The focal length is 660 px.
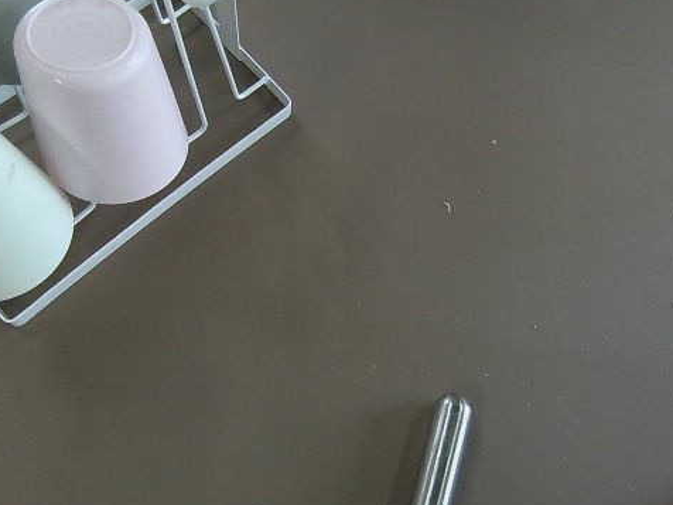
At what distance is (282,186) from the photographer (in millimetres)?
452

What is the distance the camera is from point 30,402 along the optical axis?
39.8 cm

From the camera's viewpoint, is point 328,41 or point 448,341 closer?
point 448,341

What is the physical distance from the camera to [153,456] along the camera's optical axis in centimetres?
39.6

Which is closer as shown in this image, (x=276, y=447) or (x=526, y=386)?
(x=276, y=447)

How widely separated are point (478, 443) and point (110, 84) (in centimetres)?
30.0

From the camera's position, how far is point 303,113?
0.469 meters

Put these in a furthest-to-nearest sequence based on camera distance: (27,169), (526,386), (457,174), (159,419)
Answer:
(457,174) → (526,386) → (159,419) → (27,169)

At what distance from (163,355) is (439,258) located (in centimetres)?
19.1

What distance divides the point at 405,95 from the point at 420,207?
87 mm

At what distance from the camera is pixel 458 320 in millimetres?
438

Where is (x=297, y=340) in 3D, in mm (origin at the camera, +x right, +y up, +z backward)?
(-25, -56, -424)

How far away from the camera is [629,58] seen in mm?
510

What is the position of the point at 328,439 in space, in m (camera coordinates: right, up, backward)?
(-0.005, -0.116, -0.408)

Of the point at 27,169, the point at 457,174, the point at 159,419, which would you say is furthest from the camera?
the point at 457,174

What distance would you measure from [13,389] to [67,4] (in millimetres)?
229

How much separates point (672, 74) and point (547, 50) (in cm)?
10.3

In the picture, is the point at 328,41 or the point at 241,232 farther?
the point at 328,41

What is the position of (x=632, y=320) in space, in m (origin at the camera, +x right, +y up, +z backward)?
(0.207, -0.047, -0.450)

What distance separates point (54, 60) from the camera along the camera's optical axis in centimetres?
28.4

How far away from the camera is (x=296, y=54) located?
1.578 feet

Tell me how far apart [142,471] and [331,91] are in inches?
11.11

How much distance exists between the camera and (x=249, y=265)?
43.4 centimetres
